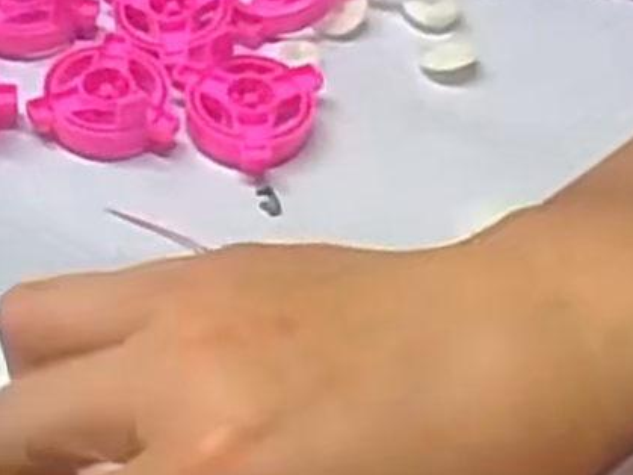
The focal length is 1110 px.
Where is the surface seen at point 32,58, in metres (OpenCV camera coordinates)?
(-0.113, -0.072, 0.438)

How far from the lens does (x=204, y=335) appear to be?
21.6 centimetres

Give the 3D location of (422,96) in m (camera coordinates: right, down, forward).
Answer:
(0.041, -0.056, 0.467)

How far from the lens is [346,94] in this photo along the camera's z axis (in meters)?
0.454

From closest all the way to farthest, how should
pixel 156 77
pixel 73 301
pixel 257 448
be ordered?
pixel 257 448
pixel 73 301
pixel 156 77

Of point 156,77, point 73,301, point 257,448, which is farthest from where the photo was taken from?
point 156,77

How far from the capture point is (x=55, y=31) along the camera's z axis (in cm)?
43.4

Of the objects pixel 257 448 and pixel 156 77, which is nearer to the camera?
pixel 257 448

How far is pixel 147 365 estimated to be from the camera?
21.8 centimetres

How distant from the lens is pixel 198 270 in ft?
0.763

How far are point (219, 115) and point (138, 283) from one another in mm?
197

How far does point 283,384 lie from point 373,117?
10.16 inches

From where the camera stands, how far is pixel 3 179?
398 mm

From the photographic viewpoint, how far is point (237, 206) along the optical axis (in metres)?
0.410

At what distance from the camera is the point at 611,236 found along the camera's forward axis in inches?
9.83

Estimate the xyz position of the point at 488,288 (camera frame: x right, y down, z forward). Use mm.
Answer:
(34, 11, 238)

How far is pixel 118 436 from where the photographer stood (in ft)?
0.714

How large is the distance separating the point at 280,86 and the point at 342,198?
0.050 metres

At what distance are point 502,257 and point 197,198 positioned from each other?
18.5 centimetres

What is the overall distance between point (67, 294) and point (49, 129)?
18.7 cm

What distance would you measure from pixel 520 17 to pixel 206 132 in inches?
6.38

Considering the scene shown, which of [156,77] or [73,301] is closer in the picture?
[73,301]
